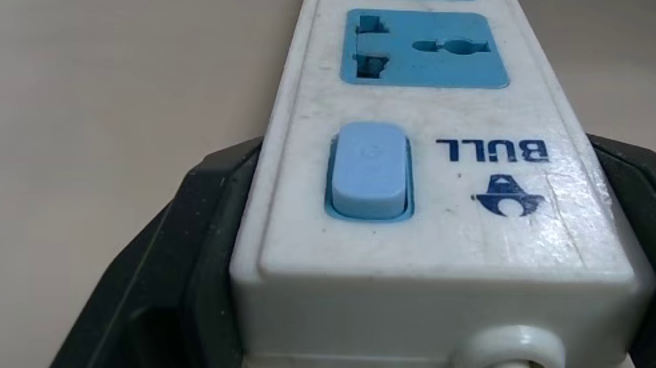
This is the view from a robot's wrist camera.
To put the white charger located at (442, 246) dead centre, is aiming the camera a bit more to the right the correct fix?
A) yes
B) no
A
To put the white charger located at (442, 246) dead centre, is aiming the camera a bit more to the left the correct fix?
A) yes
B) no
B
